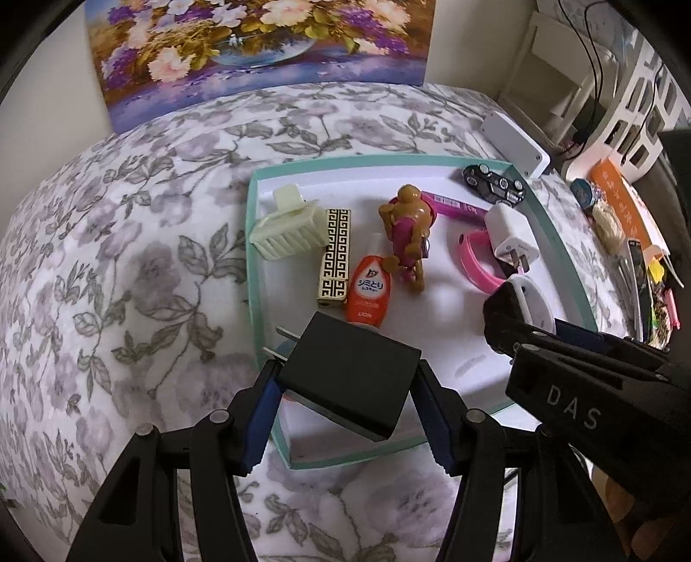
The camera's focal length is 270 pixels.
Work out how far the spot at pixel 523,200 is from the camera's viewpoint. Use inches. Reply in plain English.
Seen from the camera, the spot at pixel 523,200 lies at a depth of 10 inches.
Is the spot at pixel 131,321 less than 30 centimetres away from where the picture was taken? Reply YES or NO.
YES.
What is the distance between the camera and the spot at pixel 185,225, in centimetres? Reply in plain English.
The camera sees the spot at pixel 185,225 at a depth of 22 centimetres.
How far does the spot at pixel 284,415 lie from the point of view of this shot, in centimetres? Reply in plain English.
The spot at pixel 284,415 is at a depth of 16 centimetres.
